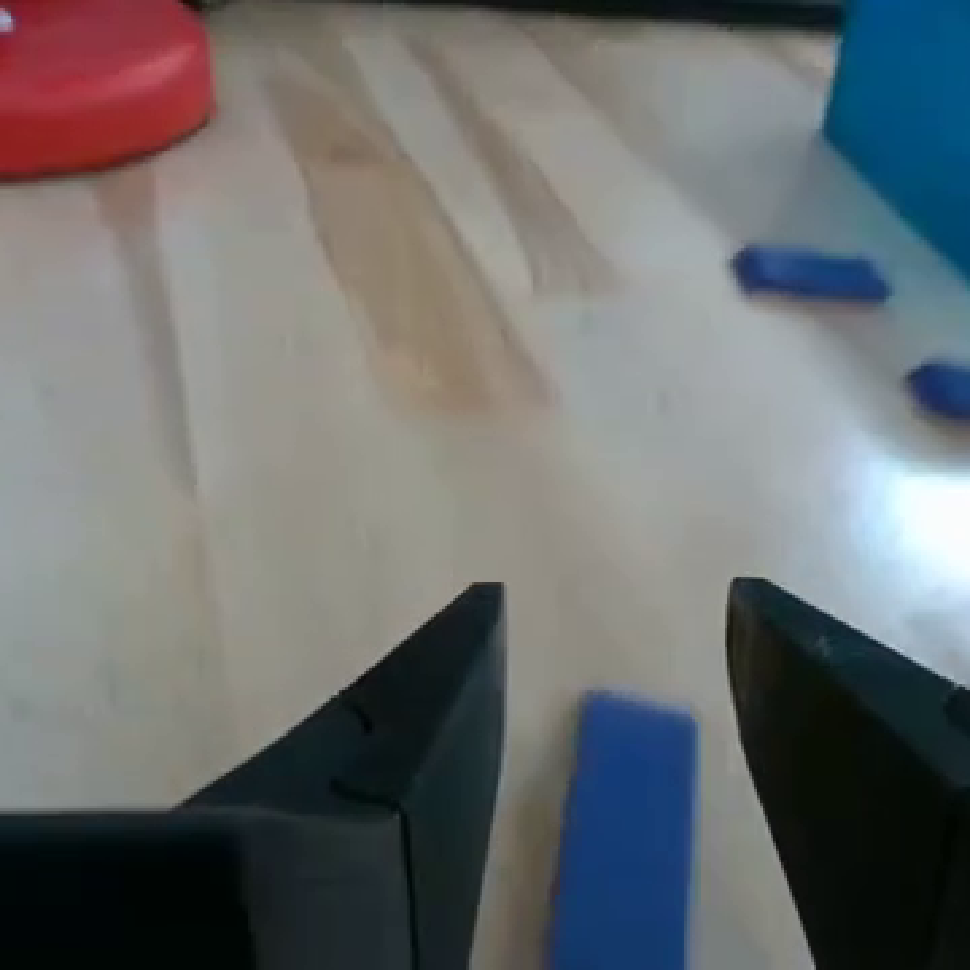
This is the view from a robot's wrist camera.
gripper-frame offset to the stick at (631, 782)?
right 2 mm, down 39 mm, forward 20 mm
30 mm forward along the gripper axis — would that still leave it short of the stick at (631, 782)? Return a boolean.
false
